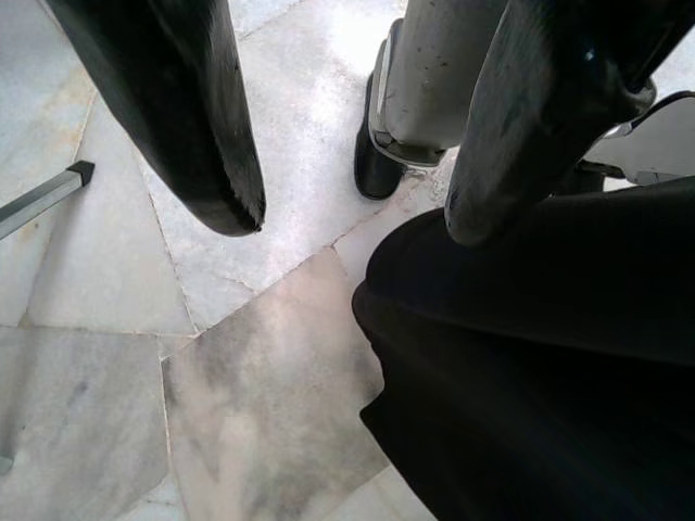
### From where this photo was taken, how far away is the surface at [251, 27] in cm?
approximately 63.9 centimeters

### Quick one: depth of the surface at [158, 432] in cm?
approximately 61.0 centimeters

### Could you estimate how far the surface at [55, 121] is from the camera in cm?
approximately 61.2 centimeters

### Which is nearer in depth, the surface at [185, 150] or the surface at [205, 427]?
the surface at [185, 150]

